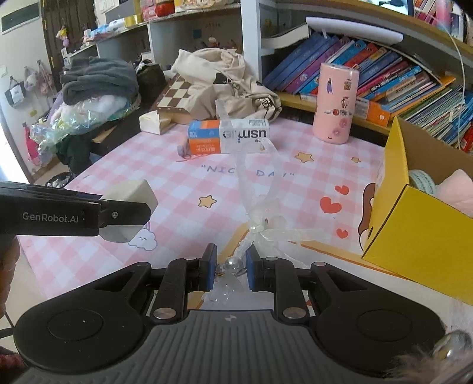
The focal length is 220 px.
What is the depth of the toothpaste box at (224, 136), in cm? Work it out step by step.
True size ~ 14.5 cm
Edges: (188, 137), (269, 135)
Apparent size = sqrt((269 - 188)**2 + (137 - 135)**2) = 81 px
Distance = focal length * true size / apparent size = 220 * 14.5 / 81 = 39.4 cm
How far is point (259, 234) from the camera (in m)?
0.146
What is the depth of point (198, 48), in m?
0.720
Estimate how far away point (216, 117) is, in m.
0.505
